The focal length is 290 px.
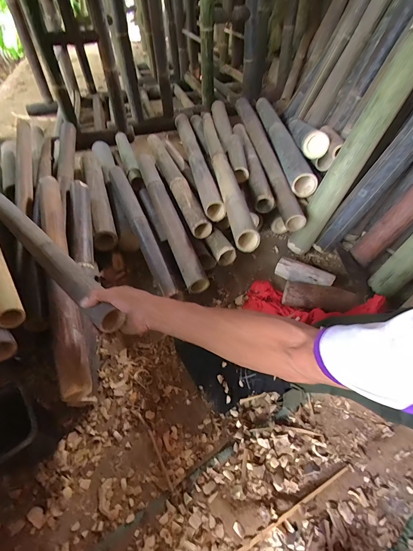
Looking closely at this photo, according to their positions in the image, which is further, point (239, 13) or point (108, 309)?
point (239, 13)

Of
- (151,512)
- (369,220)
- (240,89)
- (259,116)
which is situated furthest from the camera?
(240,89)

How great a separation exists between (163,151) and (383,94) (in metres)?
0.71

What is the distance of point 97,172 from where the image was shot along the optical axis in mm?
1063

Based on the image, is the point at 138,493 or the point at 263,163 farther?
the point at 263,163

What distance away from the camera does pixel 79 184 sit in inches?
34.98

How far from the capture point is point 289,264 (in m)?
0.79

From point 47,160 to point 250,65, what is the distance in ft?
3.87

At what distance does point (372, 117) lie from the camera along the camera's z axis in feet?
2.25

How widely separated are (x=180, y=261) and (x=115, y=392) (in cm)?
33.3

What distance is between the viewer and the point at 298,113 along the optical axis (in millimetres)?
1355

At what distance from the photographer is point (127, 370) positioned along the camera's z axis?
652 millimetres

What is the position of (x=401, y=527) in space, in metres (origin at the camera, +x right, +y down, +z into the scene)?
(0.313, 0.404, 0.460)

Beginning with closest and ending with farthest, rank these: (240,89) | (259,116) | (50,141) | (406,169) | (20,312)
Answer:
1. (20,312)
2. (406,169)
3. (50,141)
4. (259,116)
5. (240,89)

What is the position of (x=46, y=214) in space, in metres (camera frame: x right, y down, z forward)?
(-0.429, -0.162, 0.768)

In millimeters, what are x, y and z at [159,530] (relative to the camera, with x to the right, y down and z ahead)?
(-76, 411, 463)

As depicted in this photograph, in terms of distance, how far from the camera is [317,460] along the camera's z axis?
525 mm

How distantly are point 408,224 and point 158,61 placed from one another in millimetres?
1381

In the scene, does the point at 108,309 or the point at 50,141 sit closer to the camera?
the point at 108,309

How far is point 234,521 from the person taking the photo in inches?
18.44

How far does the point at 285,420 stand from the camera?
574 mm

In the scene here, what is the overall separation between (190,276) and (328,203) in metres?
0.43

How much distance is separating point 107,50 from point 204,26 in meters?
0.52
